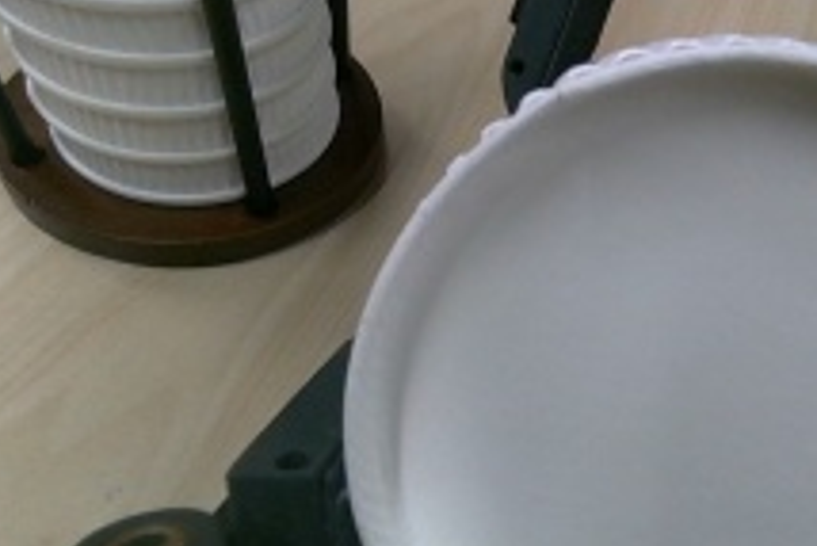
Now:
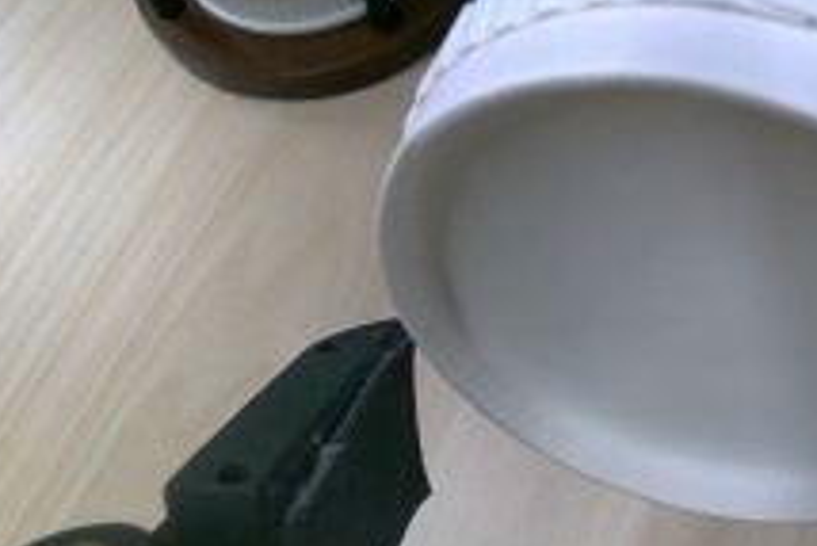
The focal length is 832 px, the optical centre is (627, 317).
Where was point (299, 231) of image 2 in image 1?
[123, 395]
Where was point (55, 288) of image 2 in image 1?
out of view
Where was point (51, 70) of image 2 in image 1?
out of view
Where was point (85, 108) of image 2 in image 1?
out of view
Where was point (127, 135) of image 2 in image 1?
out of view
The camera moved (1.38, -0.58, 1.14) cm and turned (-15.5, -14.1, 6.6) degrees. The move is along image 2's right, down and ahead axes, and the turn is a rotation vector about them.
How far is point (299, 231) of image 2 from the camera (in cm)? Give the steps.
Match in image 1: (123, 395)
Lens distortion: small
Corrected for the turn = (123, 395) rotated by (15.5, 14.1, -6.6) degrees = (369, 212)
Disparity in x = 369 - 299 = 70 px
Pixels from centre = 369 - 627 = -258 px
Depth = (focal length × move right - pixels from centre × move ahead) / disparity = (832 × 1.38 - (-258) × 1.14) / 70 = (1148.16 - (-294.12)) / 70 = 1442.28 / 70 = 20.6 cm
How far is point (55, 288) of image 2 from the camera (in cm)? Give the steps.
Match in image 1: out of view, so can't triangulate
Depth ≈ 21.1 cm
